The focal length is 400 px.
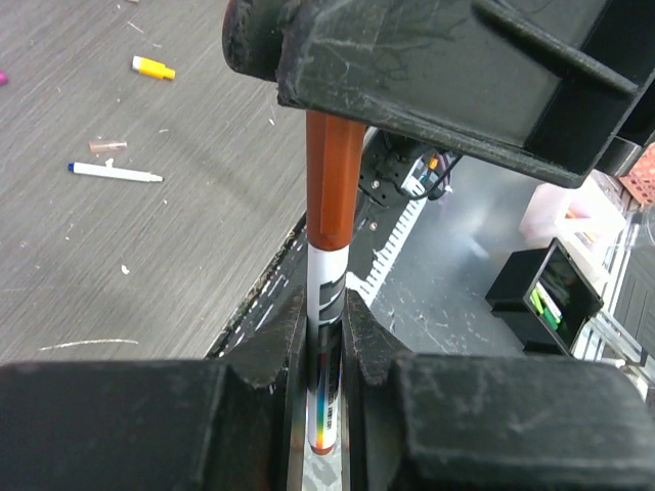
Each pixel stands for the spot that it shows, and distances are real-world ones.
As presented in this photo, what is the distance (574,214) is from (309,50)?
75.1 centimetres

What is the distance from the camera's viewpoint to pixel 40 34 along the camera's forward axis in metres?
0.381

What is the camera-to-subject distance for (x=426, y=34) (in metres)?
0.072

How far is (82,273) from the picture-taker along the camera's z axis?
0.374 m

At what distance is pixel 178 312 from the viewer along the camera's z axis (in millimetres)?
409

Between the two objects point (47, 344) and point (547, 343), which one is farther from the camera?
point (547, 343)

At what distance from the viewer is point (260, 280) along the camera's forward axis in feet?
1.491

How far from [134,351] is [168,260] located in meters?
0.094

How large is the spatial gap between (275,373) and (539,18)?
9.2cm

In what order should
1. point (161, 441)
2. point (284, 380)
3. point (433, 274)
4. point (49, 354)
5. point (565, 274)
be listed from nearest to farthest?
point (161, 441)
point (284, 380)
point (49, 354)
point (433, 274)
point (565, 274)

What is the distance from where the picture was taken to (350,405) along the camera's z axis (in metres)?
0.081

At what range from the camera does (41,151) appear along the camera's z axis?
0.370 meters

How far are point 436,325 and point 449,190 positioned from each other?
0.658 ft

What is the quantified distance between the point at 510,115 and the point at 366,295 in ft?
1.407

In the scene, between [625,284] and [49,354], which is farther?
[625,284]

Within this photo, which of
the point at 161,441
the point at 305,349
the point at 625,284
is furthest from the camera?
the point at 625,284

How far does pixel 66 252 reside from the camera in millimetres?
370

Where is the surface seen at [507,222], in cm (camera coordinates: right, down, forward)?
(29.2, -4.1, 65.1)

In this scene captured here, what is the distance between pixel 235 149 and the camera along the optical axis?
0.458 m

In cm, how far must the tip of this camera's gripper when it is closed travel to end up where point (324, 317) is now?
3.8

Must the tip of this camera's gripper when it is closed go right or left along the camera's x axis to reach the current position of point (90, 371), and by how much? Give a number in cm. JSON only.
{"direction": "left", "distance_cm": 1.8}

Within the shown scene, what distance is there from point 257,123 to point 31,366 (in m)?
0.471

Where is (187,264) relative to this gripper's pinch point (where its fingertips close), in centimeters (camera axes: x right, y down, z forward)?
(-14.4, 0.1, 26.9)

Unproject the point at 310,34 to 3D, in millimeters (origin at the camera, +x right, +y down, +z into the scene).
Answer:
(-3, -33, 62)

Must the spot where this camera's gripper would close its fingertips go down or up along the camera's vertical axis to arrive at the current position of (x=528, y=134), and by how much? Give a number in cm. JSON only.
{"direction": "up", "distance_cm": 4.5}

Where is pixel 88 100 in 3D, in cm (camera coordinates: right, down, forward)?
(-23.8, -14.6, 39.4)

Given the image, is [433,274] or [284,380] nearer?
[284,380]
